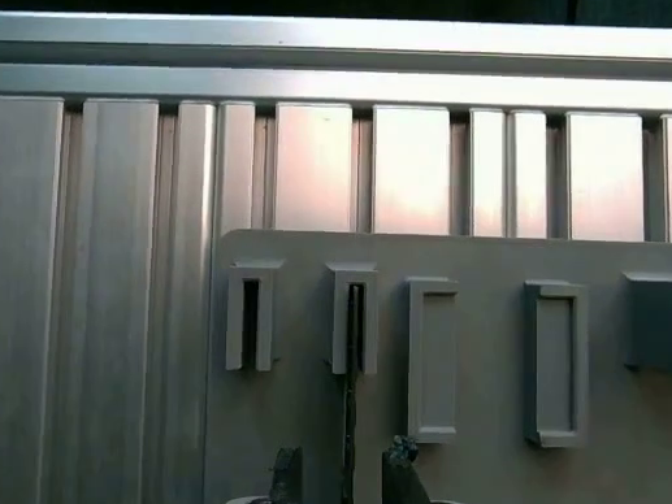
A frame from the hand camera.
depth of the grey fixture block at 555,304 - 18.9 cm.
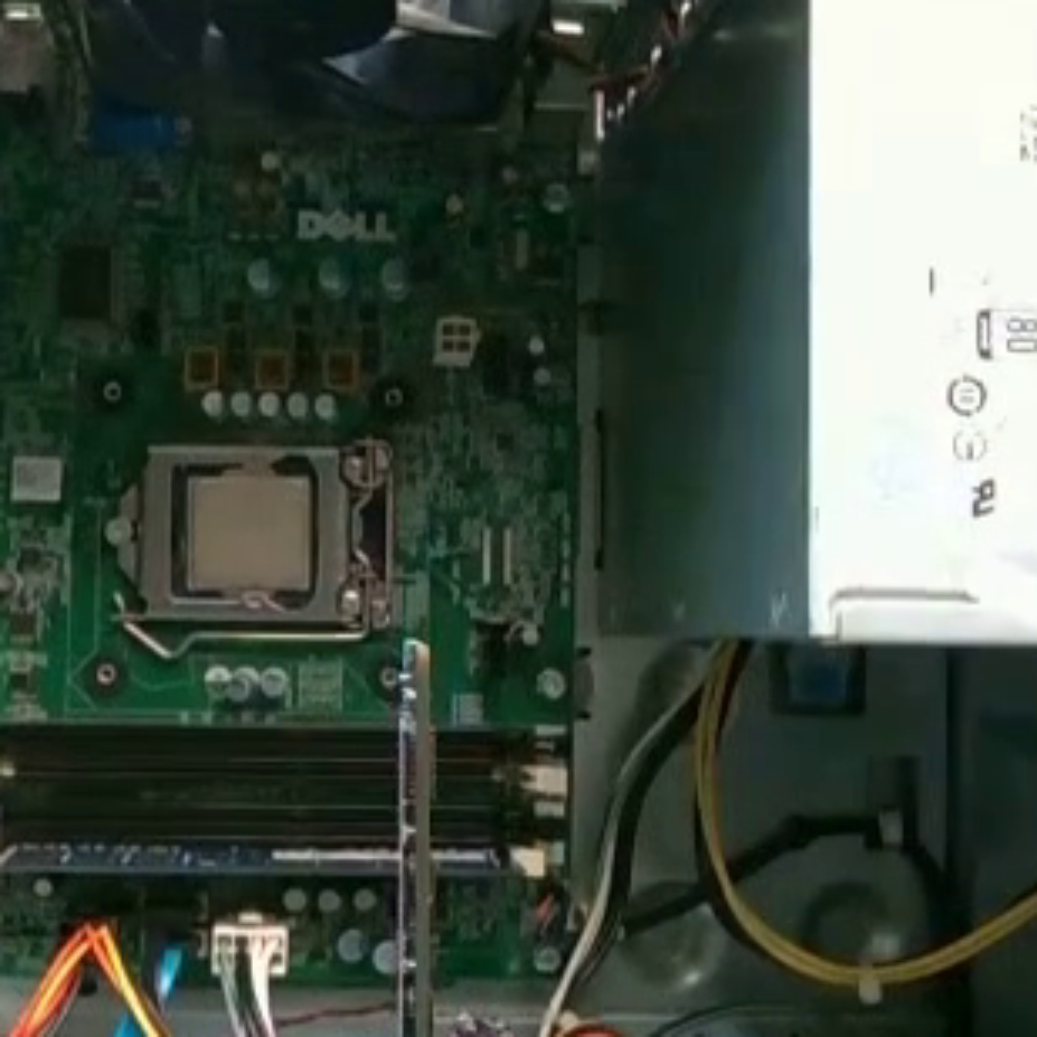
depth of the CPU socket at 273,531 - 35.0 cm.
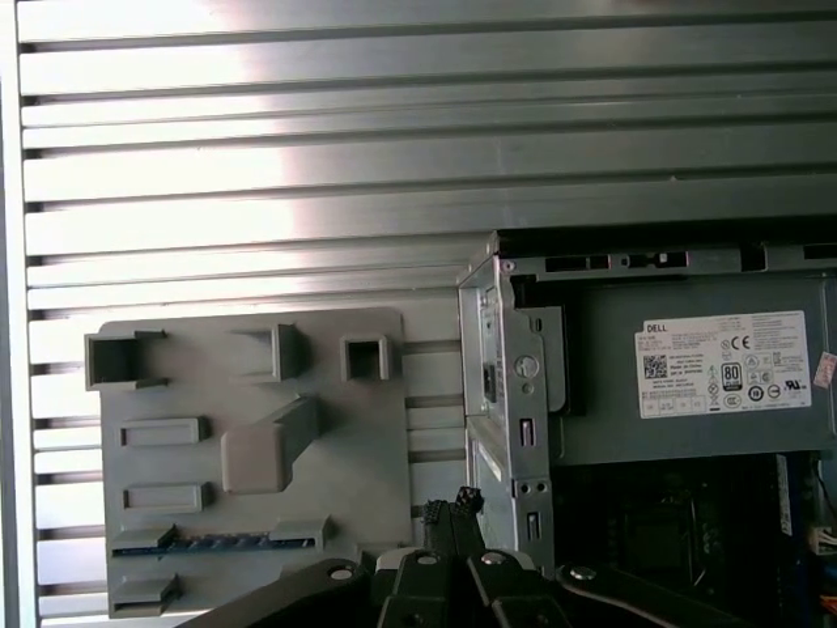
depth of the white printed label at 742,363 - 22.6 cm.
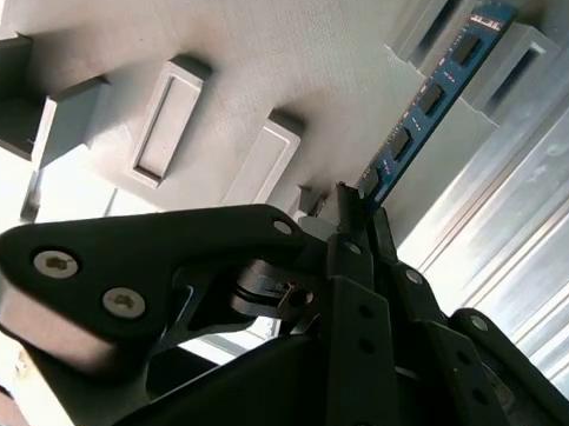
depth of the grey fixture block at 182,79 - 19.4 cm.
